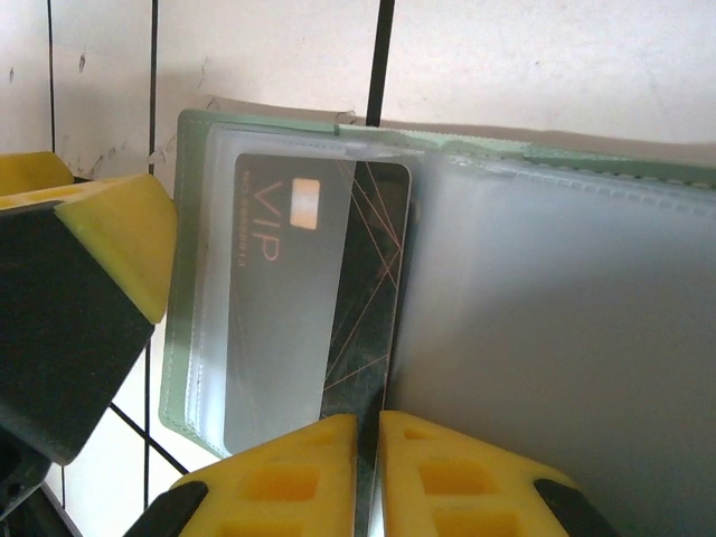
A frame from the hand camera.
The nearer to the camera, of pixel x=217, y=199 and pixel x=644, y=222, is pixel x=644, y=222.
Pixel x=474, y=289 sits 3.3 inches from the camera.
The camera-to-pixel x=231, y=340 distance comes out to 5.1 inches.
